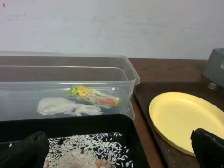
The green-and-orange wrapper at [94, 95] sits 7.3 in from the gripper's fingertips.
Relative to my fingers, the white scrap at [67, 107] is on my left.
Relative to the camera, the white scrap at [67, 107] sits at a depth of 11.9 in.
